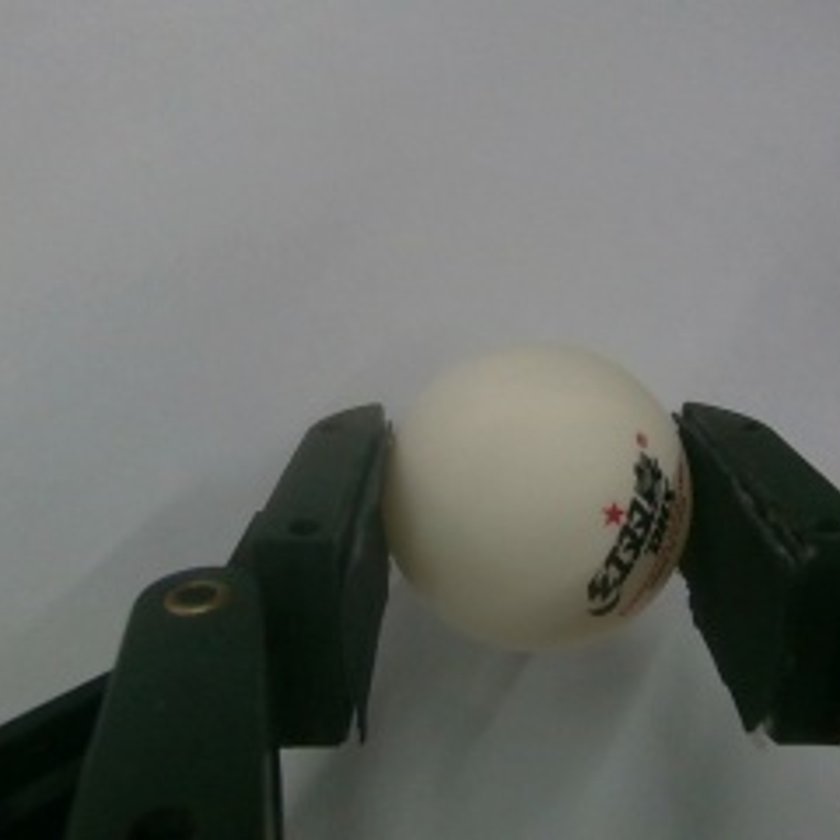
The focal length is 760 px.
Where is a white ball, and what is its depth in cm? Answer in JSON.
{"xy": [537, 481], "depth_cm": 7.2}
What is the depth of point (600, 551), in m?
0.072
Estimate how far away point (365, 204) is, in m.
0.178
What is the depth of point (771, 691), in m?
0.072
